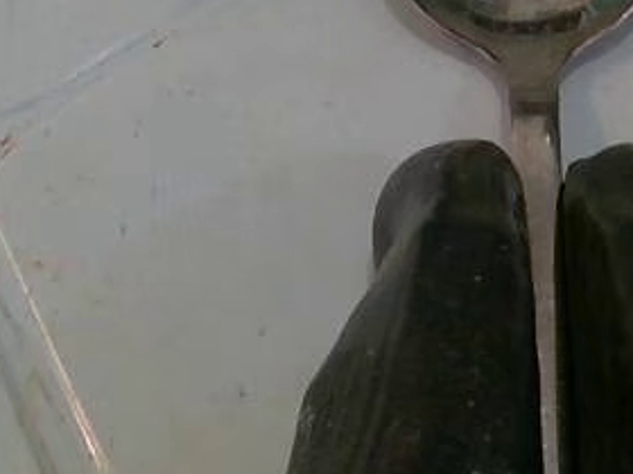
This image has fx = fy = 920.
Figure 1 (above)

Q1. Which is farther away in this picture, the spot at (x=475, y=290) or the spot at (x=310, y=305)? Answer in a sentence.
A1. Comparing how far the spot at (x=475, y=290) and the spot at (x=310, y=305) are from the camera, the farther is the spot at (x=310, y=305).

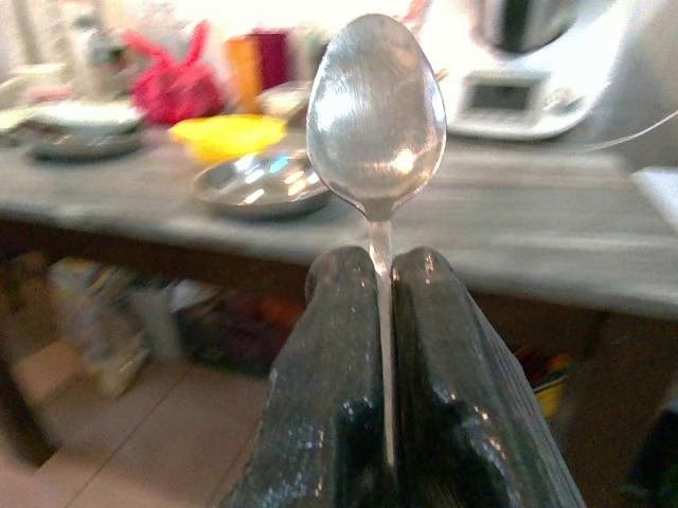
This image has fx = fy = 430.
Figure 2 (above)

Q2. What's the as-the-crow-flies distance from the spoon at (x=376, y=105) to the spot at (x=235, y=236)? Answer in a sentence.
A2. Measured point to point, the spoon at (x=376, y=105) and the spot at (x=235, y=236) are 30.4cm apart.

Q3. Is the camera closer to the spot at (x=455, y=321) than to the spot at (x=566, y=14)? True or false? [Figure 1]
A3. True.

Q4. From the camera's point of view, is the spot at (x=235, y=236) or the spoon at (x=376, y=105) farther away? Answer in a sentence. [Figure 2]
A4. Of the spoon at (x=376, y=105) and the spot at (x=235, y=236), the one with the larger depth is the spot at (x=235, y=236).

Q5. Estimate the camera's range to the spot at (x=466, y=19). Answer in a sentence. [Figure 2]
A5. The camera is separated from the spot at (x=466, y=19) by 72.6cm.

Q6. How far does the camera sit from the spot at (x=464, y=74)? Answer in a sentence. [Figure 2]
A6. The distance between the lens and the spot at (x=464, y=74) is 69.2cm.

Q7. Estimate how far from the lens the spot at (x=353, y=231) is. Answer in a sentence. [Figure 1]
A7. The photo places the spot at (x=353, y=231) at a depth of 11.2cm.

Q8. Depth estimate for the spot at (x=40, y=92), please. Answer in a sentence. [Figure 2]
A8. The range from the camera to the spot at (x=40, y=92) is 73.5cm.

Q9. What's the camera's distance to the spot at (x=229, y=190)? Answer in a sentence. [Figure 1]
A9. From the lens, the spot at (x=229, y=190) is about 12.0cm away.

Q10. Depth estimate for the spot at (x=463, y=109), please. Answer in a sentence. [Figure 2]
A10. Along the camera's viewing axis, the spot at (x=463, y=109) is 67.7cm out.

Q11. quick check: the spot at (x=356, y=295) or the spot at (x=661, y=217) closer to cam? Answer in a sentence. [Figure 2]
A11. Of the spot at (x=661, y=217) and the spot at (x=356, y=295), the one nearer the lens is the spot at (x=356, y=295).

